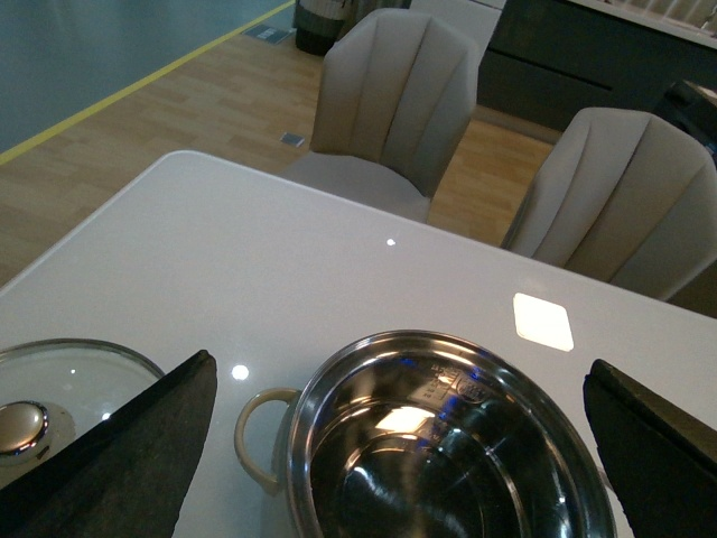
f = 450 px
- end effector lateral offset to the pot seen at 417,436: 5 cm right.
- wrist frame vert delta from the gripper axis to the pot seen at 417,436: 27 cm down.
